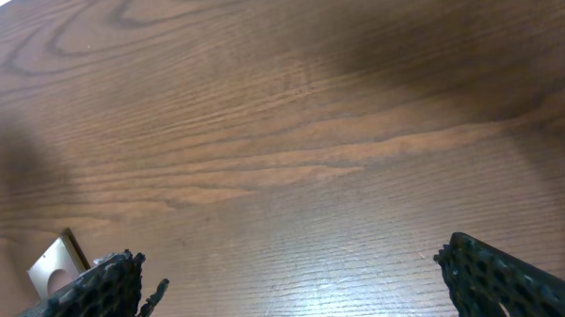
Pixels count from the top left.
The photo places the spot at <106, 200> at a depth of 0.354 m.
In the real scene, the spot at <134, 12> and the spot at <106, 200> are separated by 0.228 m, point to point.
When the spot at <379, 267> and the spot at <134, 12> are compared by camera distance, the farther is the spot at <134, 12>.
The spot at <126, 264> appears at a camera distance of 0.089 m.
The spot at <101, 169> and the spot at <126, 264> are 0.321 m apart.
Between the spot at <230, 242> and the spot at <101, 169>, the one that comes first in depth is the spot at <230, 242>.
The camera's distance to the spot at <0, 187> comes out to 0.412 m.
